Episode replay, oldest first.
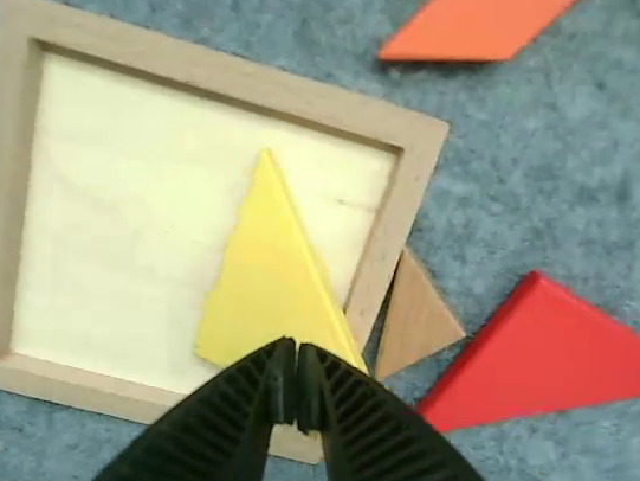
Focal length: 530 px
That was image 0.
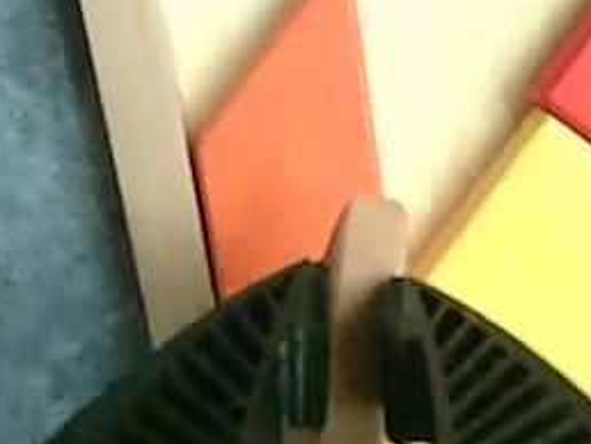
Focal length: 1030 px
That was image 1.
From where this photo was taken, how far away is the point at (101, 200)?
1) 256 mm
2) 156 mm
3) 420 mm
2) 156 mm
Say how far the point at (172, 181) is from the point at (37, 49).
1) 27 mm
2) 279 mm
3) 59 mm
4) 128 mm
1) 27 mm
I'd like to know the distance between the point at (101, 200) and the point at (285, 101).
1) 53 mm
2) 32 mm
2) 32 mm
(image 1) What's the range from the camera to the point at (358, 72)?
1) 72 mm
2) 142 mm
2) 142 mm
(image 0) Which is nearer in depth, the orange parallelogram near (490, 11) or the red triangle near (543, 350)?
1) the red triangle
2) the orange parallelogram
2) the orange parallelogram
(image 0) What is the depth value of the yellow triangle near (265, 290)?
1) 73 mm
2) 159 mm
2) 159 mm
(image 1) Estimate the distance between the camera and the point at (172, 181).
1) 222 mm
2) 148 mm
2) 148 mm
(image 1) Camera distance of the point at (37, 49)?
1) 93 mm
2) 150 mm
2) 150 mm
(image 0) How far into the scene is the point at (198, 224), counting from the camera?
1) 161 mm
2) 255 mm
1) 161 mm
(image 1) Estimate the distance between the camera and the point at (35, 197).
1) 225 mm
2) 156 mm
2) 156 mm
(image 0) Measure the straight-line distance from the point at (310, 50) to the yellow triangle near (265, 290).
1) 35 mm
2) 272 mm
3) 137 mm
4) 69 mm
4) 69 mm
